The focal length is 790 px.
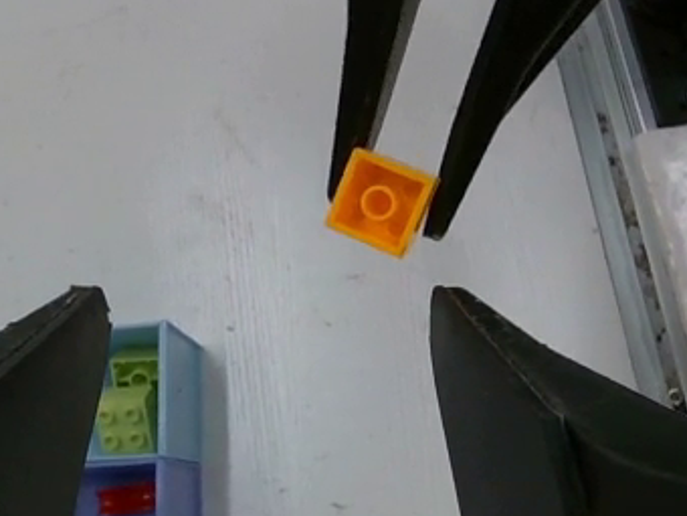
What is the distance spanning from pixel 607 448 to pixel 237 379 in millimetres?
437

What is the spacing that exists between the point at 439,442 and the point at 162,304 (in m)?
0.20

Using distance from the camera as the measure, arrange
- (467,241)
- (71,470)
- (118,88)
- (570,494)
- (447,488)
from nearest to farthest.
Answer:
(570,494), (71,470), (447,488), (467,241), (118,88)

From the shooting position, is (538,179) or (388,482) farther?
(538,179)

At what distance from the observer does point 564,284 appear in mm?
494

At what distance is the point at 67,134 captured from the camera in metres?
0.56

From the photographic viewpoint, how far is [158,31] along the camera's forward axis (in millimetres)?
580

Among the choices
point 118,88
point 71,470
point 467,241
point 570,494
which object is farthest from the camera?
point 118,88

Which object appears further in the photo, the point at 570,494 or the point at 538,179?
the point at 538,179

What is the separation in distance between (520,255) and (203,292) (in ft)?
0.67

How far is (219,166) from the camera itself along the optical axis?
0.54 metres

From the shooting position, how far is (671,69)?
52.1 centimetres

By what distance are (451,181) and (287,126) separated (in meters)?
0.40

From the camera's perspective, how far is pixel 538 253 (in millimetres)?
501

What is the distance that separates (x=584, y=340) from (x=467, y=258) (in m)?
0.09

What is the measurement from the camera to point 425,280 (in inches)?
19.87

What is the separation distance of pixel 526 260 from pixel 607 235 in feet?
0.17

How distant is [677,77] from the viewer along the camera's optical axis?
1.701 feet

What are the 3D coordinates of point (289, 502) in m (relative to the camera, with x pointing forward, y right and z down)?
(0.473, -0.032, 0.144)

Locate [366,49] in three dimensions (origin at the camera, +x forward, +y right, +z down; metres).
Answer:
(0.145, 0.004, -0.039)

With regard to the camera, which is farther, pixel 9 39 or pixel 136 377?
pixel 9 39

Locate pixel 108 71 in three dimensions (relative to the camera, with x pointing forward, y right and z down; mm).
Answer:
(574, -176, -139)

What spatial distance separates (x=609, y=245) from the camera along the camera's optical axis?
499 millimetres
